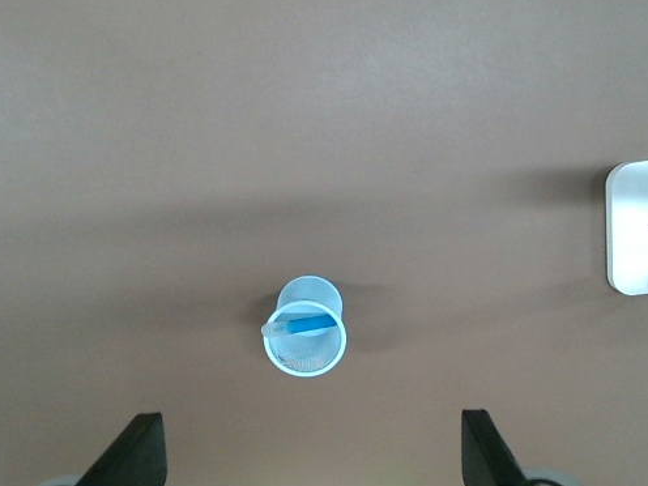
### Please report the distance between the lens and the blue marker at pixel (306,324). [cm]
Estimated at 58.4cm.

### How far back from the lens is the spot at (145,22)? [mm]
I'd estimate 575mm.

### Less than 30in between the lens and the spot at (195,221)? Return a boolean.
true

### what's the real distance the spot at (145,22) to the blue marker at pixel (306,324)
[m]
roughly 0.389m

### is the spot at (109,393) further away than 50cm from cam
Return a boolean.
true

